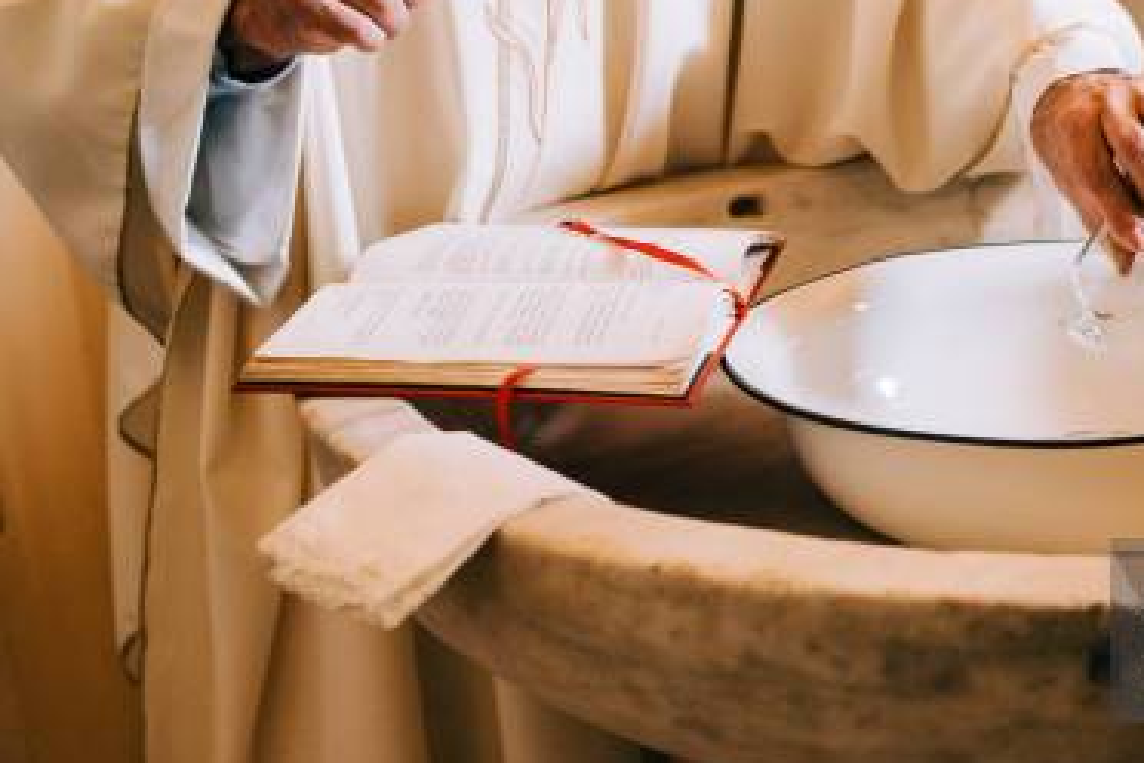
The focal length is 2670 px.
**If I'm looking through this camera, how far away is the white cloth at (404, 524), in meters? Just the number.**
1.47

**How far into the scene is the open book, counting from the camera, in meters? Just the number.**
1.74

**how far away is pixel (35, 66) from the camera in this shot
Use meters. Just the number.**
1.82

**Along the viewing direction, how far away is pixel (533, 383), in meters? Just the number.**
1.64

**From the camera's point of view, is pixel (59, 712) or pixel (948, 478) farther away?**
pixel (59, 712)

